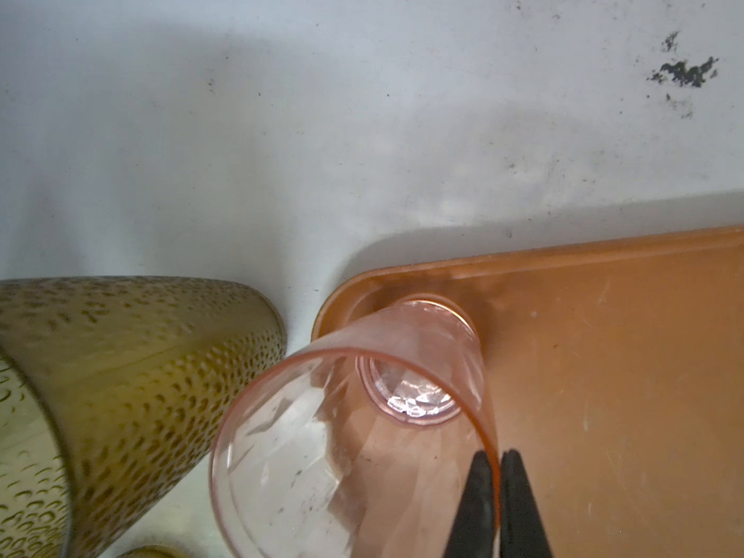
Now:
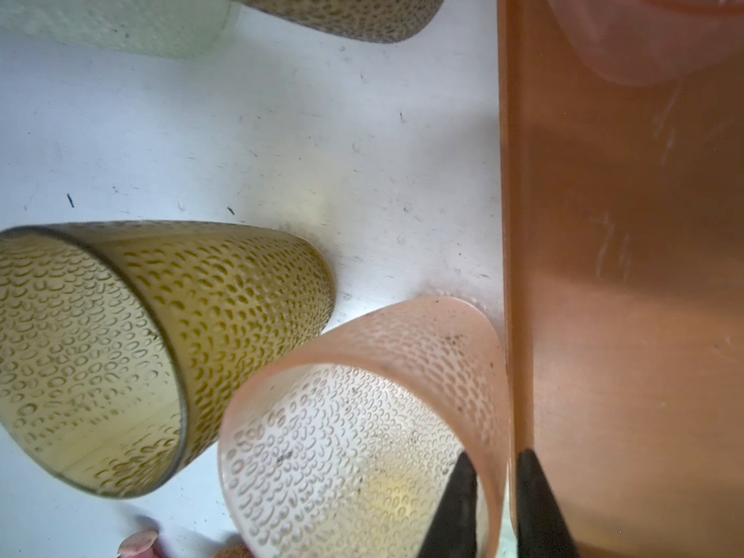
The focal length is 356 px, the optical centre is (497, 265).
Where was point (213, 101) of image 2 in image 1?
hidden
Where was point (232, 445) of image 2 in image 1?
moved
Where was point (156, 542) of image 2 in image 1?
out of view
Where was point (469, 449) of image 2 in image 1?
moved
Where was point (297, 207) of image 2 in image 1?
[162, 521]
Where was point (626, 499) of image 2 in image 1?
out of view
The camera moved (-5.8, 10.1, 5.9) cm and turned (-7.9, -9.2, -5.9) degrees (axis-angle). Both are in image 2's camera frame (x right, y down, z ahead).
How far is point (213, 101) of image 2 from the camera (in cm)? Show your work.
In image 1: hidden, so can't triangulate
Estimated depth ~ 15.4 cm
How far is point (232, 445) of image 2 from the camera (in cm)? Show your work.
In image 1: it moved, so can't triangulate
Estimated depth ~ 9.0 cm
